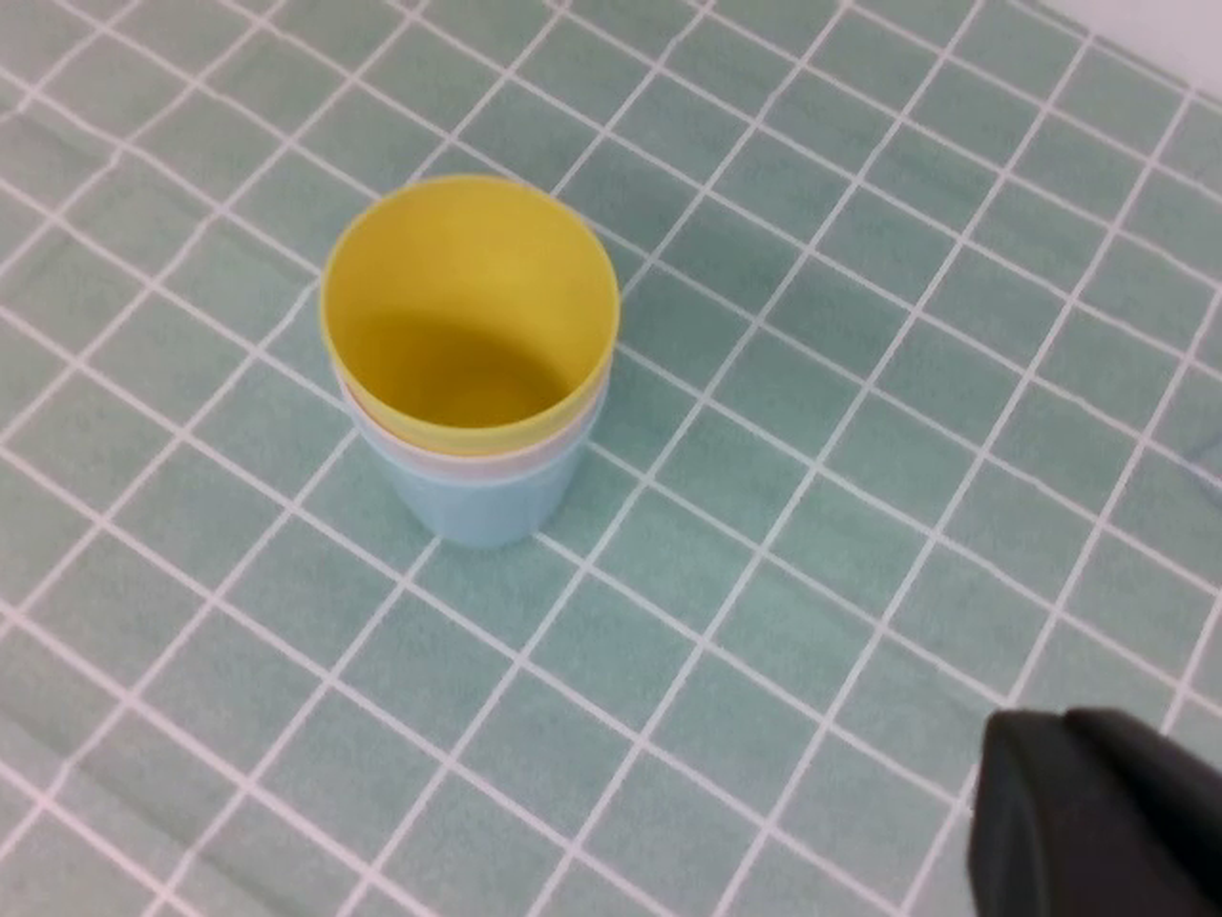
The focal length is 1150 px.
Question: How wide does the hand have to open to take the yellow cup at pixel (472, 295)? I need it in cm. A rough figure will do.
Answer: 8 cm

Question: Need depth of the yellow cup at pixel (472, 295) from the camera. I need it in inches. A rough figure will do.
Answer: 14 in

